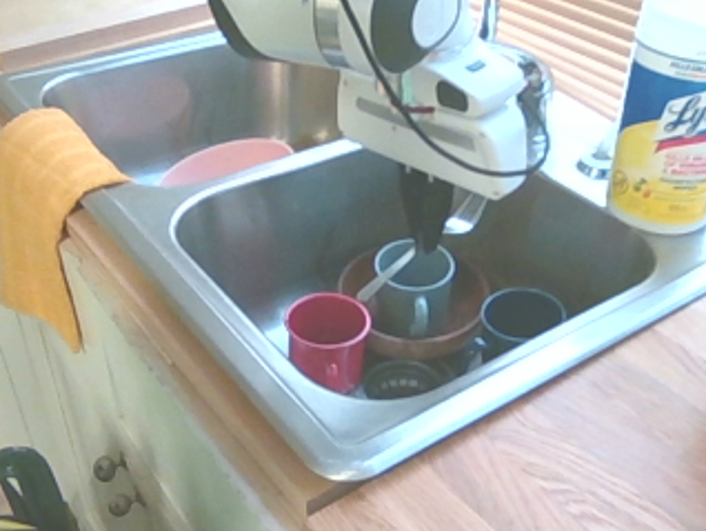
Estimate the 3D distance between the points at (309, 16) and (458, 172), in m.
0.207
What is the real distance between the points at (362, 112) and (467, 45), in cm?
13.6
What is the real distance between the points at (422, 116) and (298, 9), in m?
0.168
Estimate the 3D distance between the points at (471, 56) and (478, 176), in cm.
10.0
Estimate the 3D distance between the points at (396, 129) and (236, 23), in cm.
19.6
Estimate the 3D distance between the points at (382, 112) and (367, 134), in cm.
3.5
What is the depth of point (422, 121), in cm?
77.1
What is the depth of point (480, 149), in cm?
73.0
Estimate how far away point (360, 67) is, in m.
0.638
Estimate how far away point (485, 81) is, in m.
0.710
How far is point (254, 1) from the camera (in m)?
0.644
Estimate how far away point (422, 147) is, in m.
0.784
